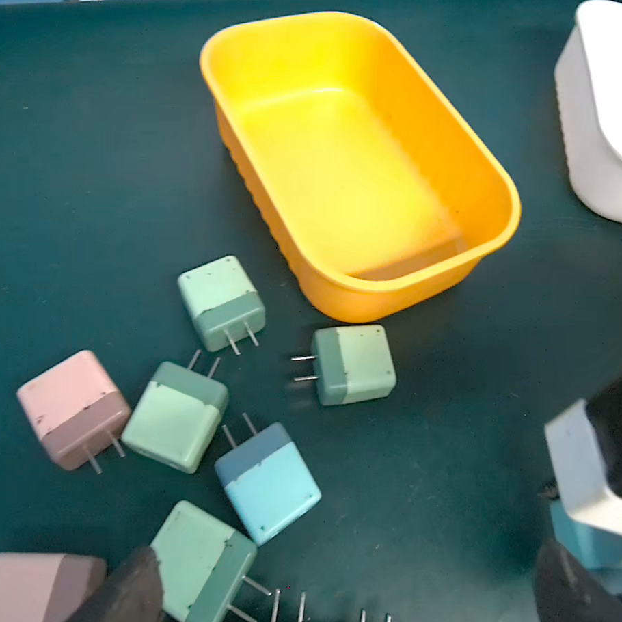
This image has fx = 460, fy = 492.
1. Width of the loose plugs greater than 2 cm?
yes
2. distance camera the loose plugs
24.2 cm
